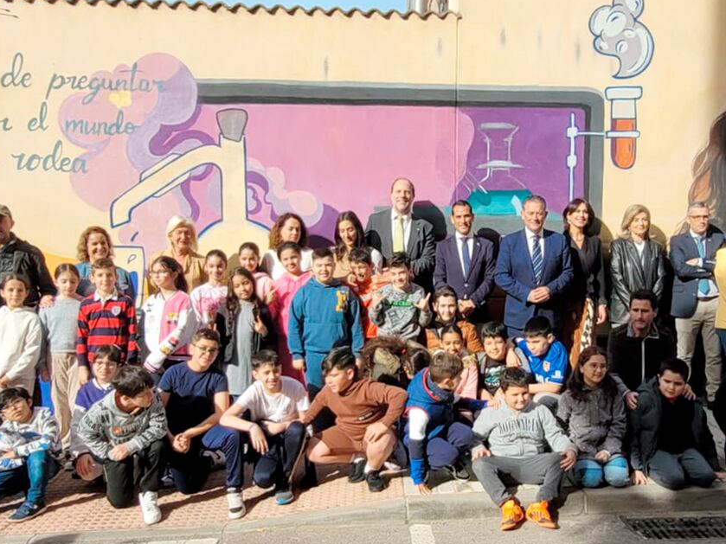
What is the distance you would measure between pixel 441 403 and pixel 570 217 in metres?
2.22

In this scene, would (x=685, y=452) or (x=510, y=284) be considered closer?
(x=685, y=452)

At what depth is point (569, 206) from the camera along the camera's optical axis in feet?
21.4

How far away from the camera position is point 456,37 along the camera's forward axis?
23.4ft

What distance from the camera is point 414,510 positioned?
16.1ft

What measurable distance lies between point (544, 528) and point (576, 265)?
246 cm

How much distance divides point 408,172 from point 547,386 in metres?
2.60

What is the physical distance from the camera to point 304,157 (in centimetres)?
716

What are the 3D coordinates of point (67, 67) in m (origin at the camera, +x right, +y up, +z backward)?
(-2.61, 1.82, -7.09)

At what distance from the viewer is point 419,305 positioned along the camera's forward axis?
6.01 m

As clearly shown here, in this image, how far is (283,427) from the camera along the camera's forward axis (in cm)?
528

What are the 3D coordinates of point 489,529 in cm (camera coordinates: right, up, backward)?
(78, -158, -468)

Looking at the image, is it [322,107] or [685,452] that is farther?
[322,107]

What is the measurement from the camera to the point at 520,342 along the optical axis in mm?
5765

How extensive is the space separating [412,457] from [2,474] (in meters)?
2.64

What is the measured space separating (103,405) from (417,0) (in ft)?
21.7

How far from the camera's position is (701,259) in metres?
6.41

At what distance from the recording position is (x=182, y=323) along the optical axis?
5839 millimetres

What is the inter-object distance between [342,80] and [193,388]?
3.23 meters

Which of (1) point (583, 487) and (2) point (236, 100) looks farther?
(2) point (236, 100)

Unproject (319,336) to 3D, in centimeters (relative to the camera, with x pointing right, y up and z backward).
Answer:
(-32, -48, -585)
